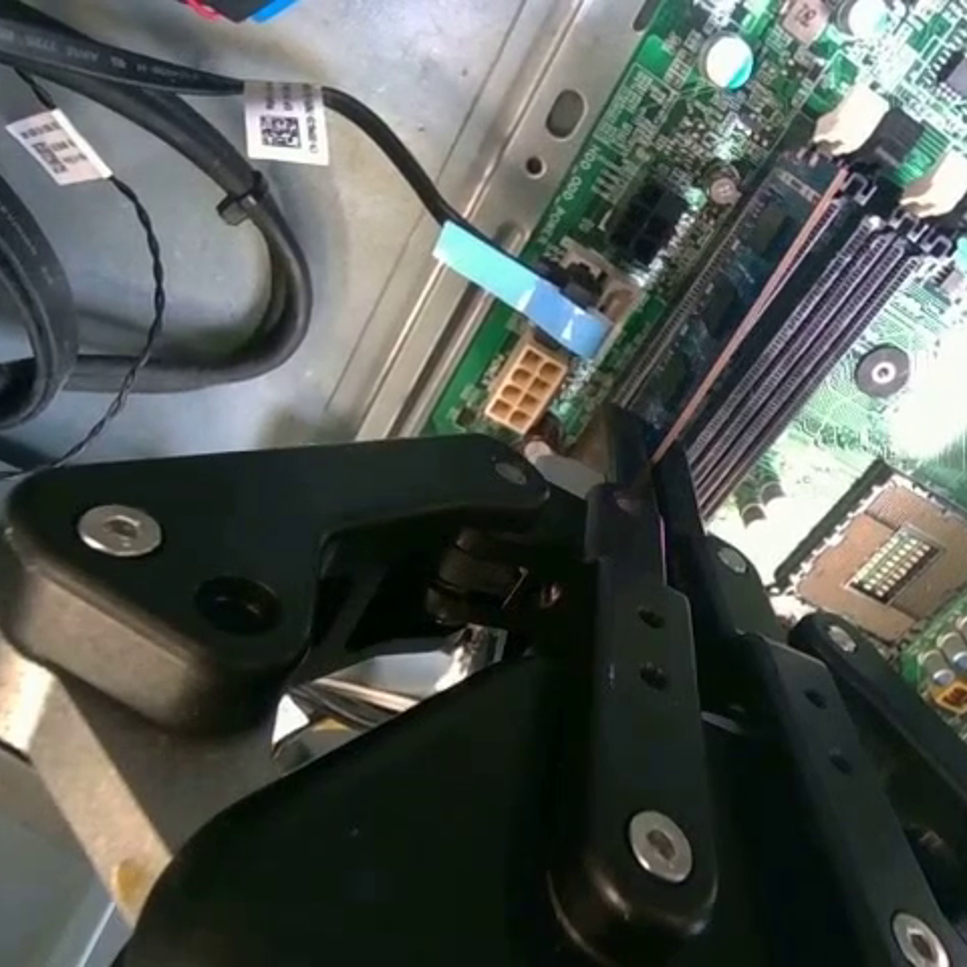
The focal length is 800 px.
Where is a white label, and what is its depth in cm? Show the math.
Position in the image: (285, 111)
Edges: (246, 122), (325, 122)
Span in the image = 325 − 246 = 79 px
Real span ≈ 1.3 cm
Distance = focal length × real span / span in the image = 800 × 1.3 / 79 = 13.2 cm
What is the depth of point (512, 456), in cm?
11.9
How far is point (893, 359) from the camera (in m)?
0.17
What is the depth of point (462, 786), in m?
0.07
